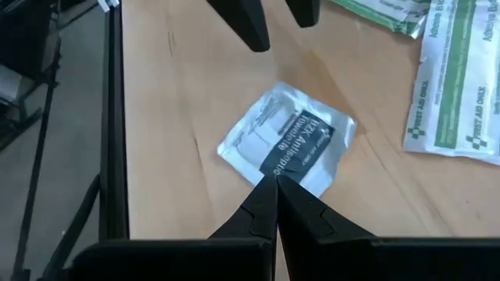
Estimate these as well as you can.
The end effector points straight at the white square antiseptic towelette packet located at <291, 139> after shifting 0.6 centimetres to the right and 1.6 centimetres up.
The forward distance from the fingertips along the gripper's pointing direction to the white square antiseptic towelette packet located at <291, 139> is 1.3 centimetres.
